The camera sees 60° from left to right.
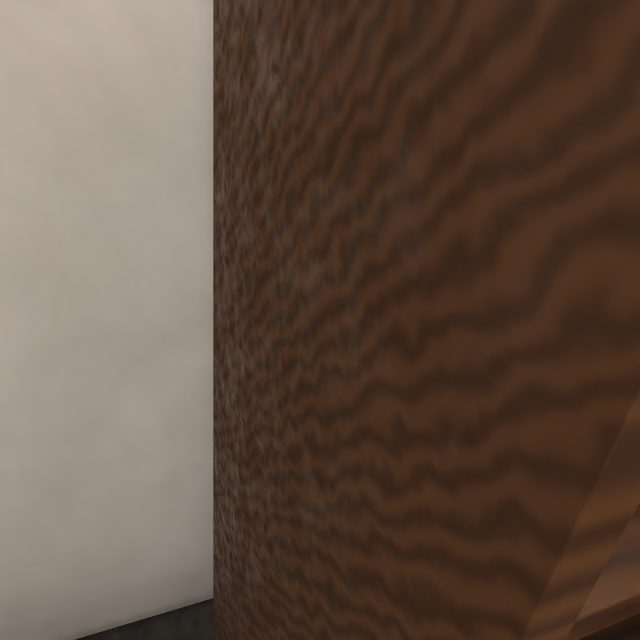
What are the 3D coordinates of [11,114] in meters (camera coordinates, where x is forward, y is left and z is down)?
(0.880, 0.493, -0.328)

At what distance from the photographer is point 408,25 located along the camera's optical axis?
1.090ft

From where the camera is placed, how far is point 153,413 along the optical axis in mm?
1269

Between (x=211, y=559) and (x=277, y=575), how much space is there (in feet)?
3.055

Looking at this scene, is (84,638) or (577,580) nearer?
(577,580)

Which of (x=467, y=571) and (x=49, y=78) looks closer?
(x=467, y=571)

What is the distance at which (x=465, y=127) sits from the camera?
294 millimetres

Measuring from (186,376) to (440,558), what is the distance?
967 millimetres

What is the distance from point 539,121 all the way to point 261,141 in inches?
16.70

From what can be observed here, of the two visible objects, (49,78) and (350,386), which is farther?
(49,78)

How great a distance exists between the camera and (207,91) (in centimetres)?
97.3

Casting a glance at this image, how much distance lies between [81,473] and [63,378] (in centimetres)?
27.1

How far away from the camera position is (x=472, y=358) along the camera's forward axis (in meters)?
0.310

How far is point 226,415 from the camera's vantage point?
98.0 cm

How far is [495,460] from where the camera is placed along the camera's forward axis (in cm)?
30.1

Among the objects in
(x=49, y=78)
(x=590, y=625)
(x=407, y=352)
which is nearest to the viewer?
(x=407, y=352)

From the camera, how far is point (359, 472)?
18.57 inches

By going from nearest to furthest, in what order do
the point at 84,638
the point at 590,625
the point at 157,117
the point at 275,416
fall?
the point at 590,625
the point at 275,416
the point at 157,117
the point at 84,638

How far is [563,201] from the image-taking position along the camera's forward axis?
0.785 feet

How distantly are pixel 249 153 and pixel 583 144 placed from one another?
1.645 ft

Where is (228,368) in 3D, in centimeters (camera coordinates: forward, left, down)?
(92.0, 15.3, 8.1)

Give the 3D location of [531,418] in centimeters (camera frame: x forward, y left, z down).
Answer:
(27.2, -10.5, 4.9)

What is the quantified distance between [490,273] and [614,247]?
0.247 feet
